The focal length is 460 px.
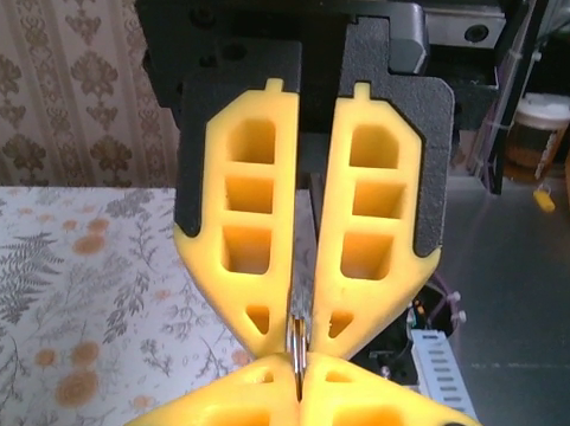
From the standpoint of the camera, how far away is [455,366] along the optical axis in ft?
1.602

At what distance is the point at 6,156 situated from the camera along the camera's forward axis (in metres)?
0.762

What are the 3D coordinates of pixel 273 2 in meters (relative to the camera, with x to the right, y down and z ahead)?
(-0.003, -0.050, 0.109)

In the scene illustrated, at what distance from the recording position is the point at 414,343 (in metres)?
0.511

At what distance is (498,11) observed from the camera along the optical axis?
11.5 cm

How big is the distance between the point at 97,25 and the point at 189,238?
25.43 inches

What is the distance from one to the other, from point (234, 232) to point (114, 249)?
0.558m

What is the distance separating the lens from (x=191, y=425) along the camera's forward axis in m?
0.067

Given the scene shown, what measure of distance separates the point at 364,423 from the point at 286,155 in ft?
0.181

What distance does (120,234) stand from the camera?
2.089 ft

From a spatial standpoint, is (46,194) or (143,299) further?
(46,194)

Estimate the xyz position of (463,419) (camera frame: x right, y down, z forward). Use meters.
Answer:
(0.026, 0.030, 0.066)

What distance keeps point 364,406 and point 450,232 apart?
639 mm

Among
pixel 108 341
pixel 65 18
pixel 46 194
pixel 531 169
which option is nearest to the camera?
pixel 108 341

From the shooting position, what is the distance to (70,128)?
28.82 inches

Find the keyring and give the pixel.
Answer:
(295,339)

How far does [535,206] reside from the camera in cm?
72.3

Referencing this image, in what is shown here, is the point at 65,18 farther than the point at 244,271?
Yes
